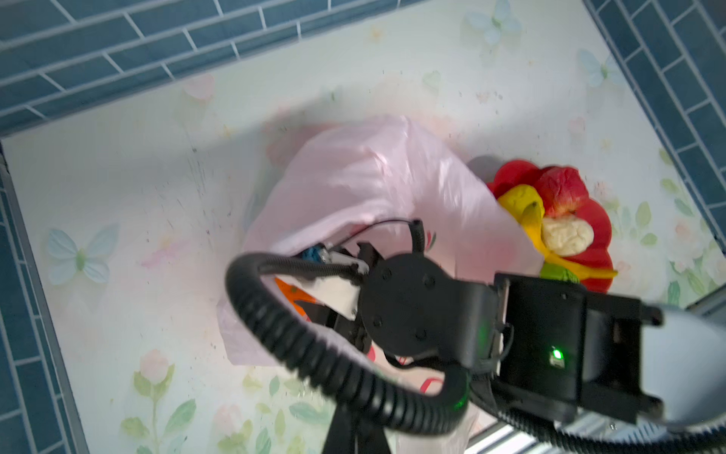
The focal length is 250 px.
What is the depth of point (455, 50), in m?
0.507
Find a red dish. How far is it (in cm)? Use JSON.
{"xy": [518, 172], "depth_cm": 42.0}
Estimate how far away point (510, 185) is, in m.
0.426
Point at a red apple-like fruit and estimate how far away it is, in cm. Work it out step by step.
Pixel: (560, 188)
Endpoints: (551, 167), (570, 212)
Size in pixels = √((570 - 551)² + (212 - 167)²) = 49 px
Physical size ≈ 7.2 cm
Distance from the camera = focal length · physical size / size in pixels = 250 · 7.2 / 49 = 36.7 cm
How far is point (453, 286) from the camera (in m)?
0.151
